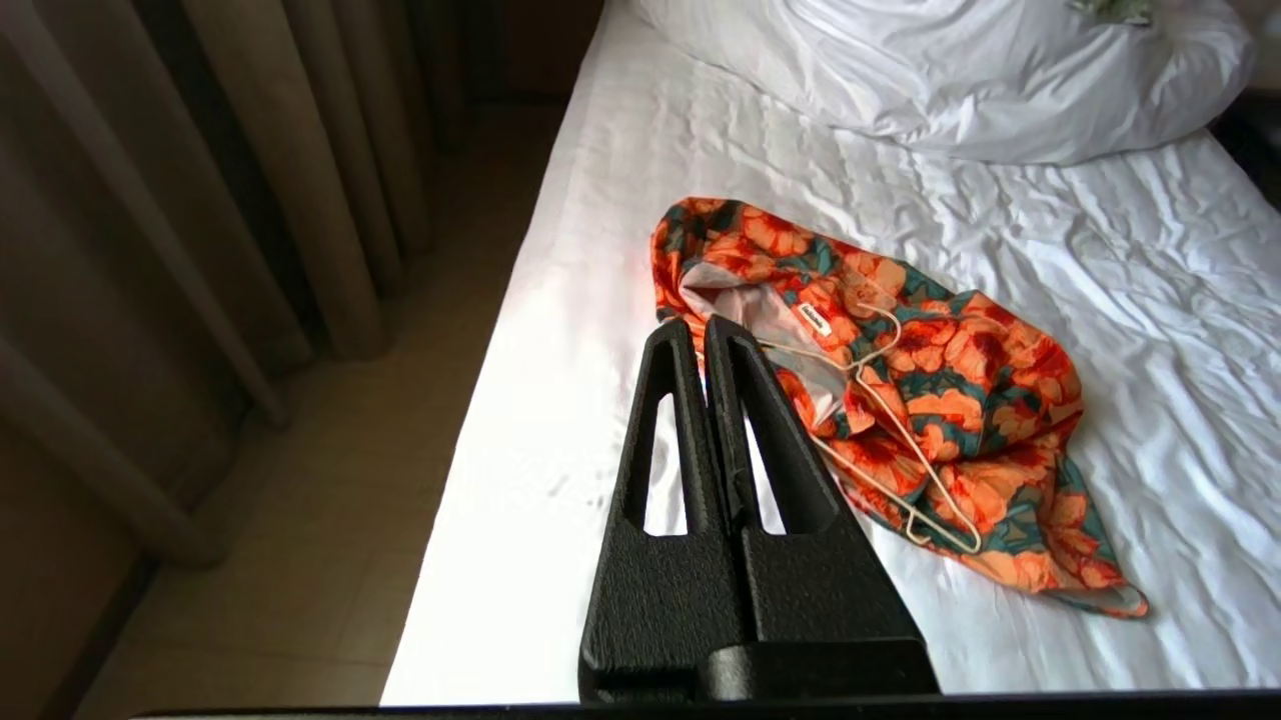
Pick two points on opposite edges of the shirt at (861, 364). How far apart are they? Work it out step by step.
Physical size ≈ 57.4 cm
Edge pixels: (652, 236), (1095, 508)
Size in the image = √((1095 - 652)² + (508 - 236)²) = 520 px
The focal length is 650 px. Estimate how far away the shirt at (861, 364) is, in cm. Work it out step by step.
Depth = focal length · physical size / size in the image = 650 · 57.4 / 520 = 71.8 cm
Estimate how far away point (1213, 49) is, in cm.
110.3
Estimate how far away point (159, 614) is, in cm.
113.9
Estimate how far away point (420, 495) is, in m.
1.306
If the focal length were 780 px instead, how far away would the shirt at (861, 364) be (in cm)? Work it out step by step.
Depth = focal length · physical size / size in the image = 780 · 57.4 / 520 = 86.1 cm
